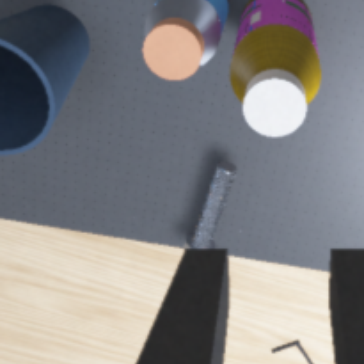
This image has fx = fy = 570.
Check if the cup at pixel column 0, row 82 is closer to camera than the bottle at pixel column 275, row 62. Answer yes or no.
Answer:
no
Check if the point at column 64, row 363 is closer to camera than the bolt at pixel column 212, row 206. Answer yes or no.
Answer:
no
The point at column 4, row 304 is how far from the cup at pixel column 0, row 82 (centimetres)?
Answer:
My estimate is 25.1 cm.
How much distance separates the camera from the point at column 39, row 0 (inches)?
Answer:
15.8 in.
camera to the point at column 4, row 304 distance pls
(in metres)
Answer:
Approximately 0.565 m.
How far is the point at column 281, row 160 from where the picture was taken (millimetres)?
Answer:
Estimated at 439 mm.
